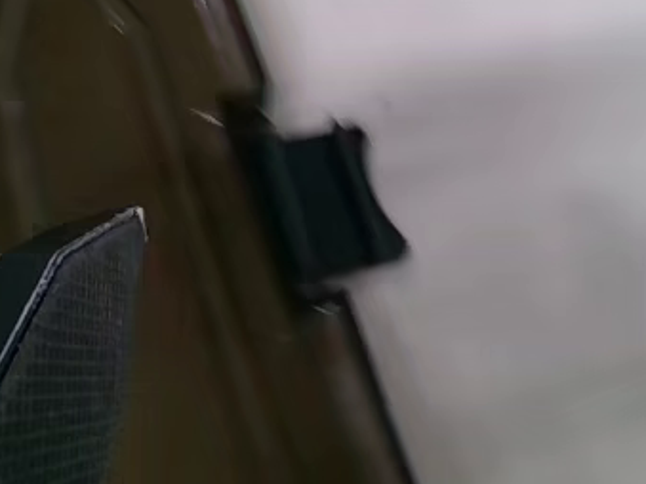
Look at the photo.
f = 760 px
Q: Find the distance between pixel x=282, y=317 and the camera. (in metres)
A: It's roughly 0.146 m from the lens.
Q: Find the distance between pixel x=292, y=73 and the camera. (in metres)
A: It's roughly 0.169 m from the lens.
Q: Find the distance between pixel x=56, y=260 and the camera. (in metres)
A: It's roughly 0.074 m from the lens.
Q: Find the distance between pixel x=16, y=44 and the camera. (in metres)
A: It's roughly 0.162 m from the lens.
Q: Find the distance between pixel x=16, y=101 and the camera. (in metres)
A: It's roughly 0.157 m from the lens.
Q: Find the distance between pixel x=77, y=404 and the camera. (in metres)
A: It's roughly 0.077 m from the lens.
